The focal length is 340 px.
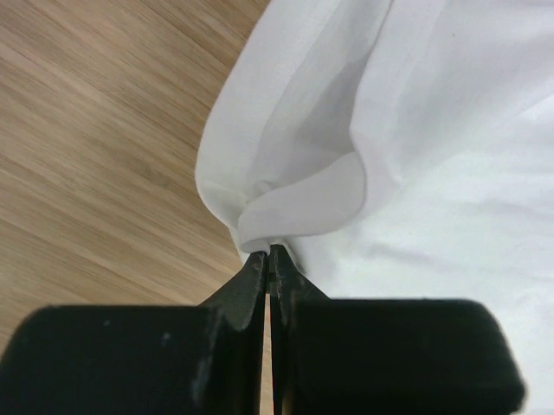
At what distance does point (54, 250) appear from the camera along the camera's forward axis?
0.153m

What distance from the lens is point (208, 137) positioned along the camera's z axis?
140mm

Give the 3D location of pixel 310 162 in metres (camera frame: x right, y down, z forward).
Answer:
(0.014, -0.021, 0.150)

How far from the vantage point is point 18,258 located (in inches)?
6.03

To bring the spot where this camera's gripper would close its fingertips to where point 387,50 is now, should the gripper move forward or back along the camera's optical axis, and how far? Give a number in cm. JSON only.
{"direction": "back", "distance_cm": 1.8}

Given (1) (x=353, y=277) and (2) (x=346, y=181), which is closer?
(2) (x=346, y=181)

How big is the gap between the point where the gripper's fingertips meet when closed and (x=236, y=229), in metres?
0.020

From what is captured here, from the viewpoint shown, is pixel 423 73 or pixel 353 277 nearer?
pixel 423 73

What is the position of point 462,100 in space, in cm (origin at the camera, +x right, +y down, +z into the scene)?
(7.6, -4.5, 13.9)

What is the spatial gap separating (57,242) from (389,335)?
0.533 ft

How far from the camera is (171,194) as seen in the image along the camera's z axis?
149 mm

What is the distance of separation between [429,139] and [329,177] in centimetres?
4.6

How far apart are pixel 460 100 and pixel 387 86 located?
0.031 metres

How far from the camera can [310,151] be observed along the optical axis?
0.148 m

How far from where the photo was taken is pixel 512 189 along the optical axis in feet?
0.536

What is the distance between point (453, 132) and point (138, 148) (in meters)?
0.133

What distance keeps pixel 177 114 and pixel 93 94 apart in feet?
0.105

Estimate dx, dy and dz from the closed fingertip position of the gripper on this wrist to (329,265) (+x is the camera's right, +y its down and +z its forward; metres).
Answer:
(0.029, 0.010, 0.022)

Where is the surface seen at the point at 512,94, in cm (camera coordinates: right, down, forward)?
(9.6, -4.7, 13.8)

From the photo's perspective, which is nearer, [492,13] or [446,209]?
[492,13]

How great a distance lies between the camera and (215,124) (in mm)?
139

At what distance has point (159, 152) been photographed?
141 millimetres

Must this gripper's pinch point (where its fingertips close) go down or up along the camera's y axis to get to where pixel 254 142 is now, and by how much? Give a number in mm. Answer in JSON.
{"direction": "up", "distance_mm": 47}

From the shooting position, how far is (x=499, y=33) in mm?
131

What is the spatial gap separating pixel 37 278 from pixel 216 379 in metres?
0.163
